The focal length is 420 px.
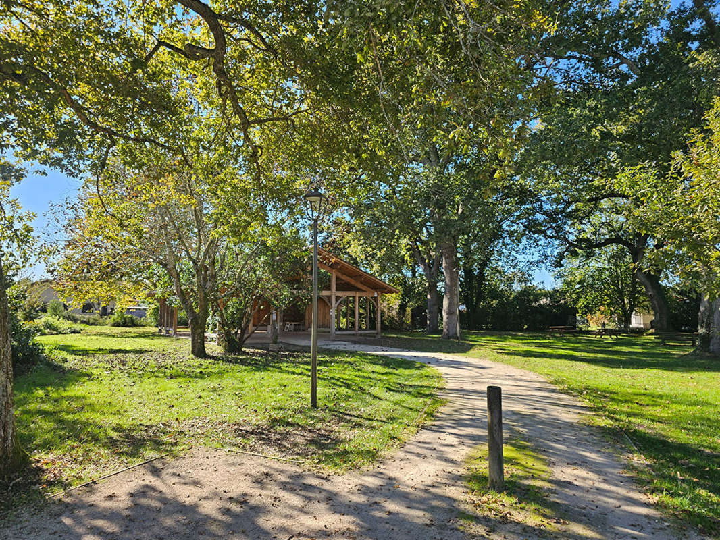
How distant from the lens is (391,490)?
410 centimetres

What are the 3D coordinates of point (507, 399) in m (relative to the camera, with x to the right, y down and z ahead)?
(2.76, 2.43, 7.79)

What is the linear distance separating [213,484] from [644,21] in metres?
17.9

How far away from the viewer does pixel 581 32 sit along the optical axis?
14570mm

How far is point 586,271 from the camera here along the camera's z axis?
35.8m

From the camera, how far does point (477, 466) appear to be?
4.67m

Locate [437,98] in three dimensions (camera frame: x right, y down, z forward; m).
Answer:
(1.08, -2.39, 5.83)

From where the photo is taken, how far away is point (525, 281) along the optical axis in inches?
1384

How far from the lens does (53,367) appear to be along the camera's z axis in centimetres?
1087

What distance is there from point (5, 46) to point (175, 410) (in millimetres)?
5531

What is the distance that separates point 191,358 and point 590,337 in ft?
76.2

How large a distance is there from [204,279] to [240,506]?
10773 mm

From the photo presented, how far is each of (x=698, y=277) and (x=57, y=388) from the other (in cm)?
1255

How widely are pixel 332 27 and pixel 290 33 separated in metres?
1.57

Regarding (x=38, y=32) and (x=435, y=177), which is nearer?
(x=38, y=32)

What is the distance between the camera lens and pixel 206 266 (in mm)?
13680

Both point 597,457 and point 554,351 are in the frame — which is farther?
point 554,351

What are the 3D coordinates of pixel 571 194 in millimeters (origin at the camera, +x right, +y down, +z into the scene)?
(9687, -3476, 19078)

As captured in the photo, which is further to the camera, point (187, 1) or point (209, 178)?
point (209, 178)

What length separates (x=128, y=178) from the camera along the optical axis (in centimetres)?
1168

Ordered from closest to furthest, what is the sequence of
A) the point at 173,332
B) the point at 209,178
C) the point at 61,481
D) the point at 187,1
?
the point at 61,481 < the point at 187,1 < the point at 209,178 < the point at 173,332

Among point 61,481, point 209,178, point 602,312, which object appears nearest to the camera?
point 61,481

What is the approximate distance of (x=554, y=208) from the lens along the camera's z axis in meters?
22.9
